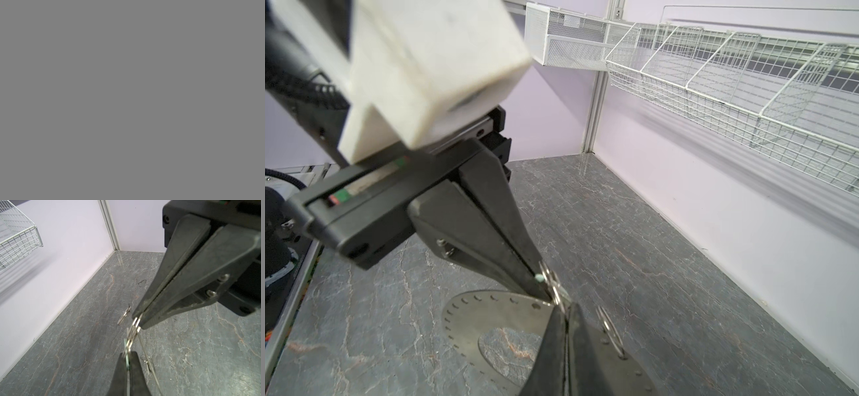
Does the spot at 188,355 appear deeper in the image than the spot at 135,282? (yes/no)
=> No.
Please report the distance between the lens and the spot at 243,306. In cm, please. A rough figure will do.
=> It's roughly 9 cm from the lens.
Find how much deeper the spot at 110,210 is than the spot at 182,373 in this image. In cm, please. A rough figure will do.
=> 35 cm farther.
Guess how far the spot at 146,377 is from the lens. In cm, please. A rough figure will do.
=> About 28 cm.
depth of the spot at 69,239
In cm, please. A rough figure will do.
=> I'd say 50 cm.
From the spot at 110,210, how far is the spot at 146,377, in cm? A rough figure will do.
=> ~76 cm
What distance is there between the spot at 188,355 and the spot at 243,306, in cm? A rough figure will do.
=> Looks like 26 cm.
